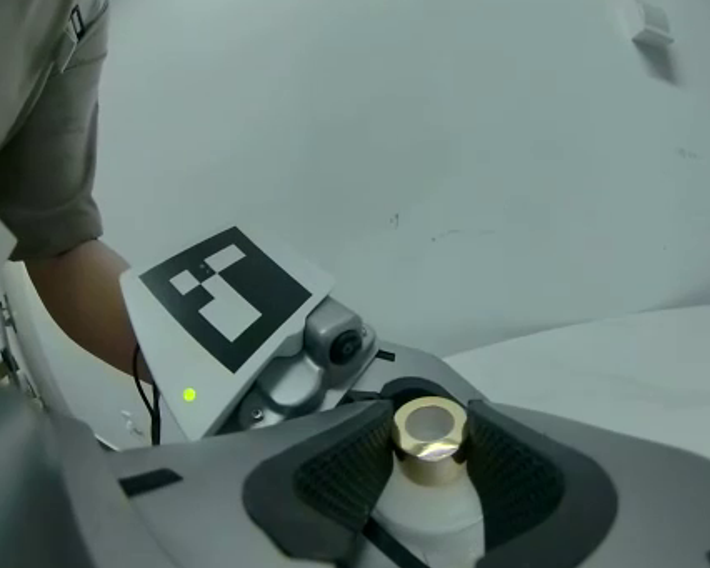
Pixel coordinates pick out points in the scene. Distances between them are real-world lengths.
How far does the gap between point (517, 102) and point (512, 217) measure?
17.8cm

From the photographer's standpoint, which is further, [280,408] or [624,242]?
[624,242]

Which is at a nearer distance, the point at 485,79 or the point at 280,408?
the point at 280,408

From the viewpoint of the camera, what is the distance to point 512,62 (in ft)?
0.825

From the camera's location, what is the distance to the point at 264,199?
42.8cm

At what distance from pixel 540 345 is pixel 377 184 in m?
0.354

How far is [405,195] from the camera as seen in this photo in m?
0.358

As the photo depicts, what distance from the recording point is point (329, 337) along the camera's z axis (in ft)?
0.400

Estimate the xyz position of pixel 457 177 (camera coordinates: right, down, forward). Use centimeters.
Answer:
(14.2, -15.8, 32.7)

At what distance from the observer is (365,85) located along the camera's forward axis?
1.083ft

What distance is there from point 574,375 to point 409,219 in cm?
33.0

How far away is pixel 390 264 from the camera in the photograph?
393 millimetres

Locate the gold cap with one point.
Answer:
(432,430)

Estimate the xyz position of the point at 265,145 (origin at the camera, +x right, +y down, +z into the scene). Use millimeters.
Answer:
(-159, -227, 403)

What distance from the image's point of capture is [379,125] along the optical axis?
34.1cm

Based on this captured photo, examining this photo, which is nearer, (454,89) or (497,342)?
(454,89)

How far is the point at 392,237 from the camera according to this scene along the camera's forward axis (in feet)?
1.249

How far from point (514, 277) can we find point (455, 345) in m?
0.153
